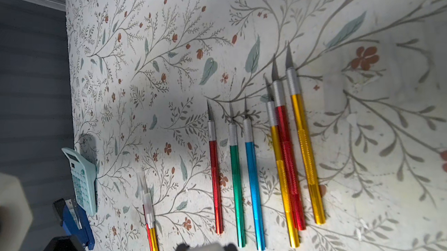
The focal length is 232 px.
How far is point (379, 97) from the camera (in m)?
0.150
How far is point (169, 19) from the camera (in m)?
0.311
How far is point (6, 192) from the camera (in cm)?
7.5
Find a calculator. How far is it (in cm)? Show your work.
Pixel: (80, 179)
Endpoints: (76, 151), (94, 215)
Apparent span = √((94 − 76)² + (215 − 151)²) = 66 px
Actual span ≈ 14.1 cm
Depth = focal length × actual span ÷ apparent span = 232 × 14.1 ÷ 66 = 49.6 cm
